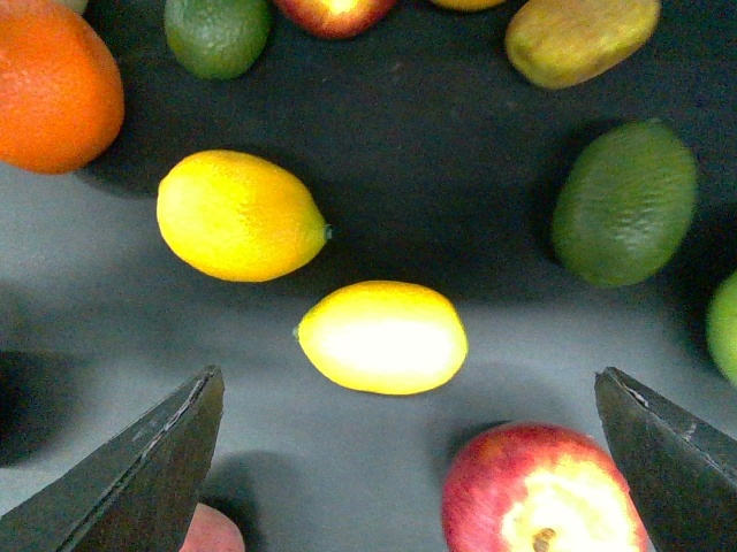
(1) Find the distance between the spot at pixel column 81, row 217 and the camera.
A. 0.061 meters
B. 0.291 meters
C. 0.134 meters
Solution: B
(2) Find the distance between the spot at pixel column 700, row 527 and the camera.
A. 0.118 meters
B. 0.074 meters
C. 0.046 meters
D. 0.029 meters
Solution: B
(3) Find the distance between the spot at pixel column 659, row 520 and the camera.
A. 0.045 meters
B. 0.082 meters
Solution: B
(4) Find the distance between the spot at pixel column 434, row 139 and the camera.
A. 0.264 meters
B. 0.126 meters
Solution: A
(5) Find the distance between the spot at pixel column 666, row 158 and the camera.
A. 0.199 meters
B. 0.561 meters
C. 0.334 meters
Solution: A
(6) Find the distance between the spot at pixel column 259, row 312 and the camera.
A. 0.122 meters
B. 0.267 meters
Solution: B
